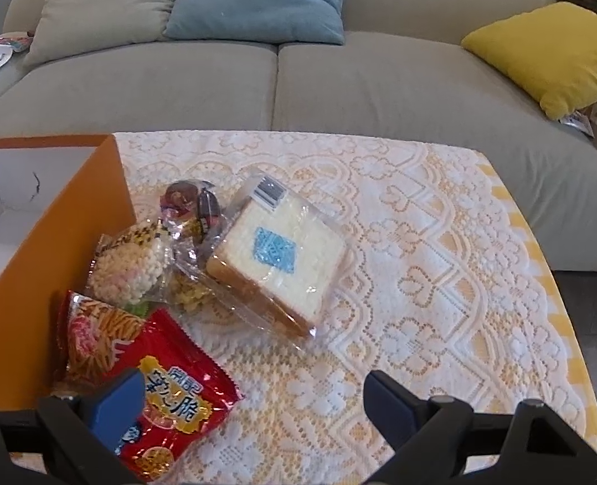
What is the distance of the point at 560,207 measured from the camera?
712 mm

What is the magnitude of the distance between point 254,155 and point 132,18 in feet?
2.24

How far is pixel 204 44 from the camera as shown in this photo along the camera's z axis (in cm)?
90.9

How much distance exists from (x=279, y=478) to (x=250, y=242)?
0.622 ft

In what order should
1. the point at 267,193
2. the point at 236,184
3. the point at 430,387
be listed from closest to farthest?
1. the point at 430,387
2. the point at 267,193
3. the point at 236,184

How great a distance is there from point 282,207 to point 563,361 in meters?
0.32

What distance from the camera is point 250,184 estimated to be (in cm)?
38.8

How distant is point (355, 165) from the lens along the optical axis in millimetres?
558

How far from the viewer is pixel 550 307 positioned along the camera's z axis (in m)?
0.39

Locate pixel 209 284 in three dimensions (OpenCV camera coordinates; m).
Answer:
(-0.071, 0.034, 0.326)

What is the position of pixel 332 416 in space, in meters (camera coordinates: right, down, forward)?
(0.028, 0.134, 0.301)

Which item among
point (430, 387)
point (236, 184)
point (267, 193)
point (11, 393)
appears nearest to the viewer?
point (11, 393)

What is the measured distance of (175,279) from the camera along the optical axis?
1.056 ft

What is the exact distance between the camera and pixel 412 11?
1.08 meters

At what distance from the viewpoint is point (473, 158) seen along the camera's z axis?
0.60 metres

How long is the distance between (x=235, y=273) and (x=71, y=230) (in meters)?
0.15

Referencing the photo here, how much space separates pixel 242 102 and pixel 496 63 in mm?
667

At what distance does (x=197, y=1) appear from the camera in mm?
907

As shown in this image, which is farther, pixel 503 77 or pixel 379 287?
pixel 503 77

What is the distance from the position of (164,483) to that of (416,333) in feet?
0.82

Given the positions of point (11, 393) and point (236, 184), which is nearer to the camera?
point (11, 393)

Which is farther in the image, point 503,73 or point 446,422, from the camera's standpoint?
point 503,73

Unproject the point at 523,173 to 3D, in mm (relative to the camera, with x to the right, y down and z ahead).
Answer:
(421, -135, 687)
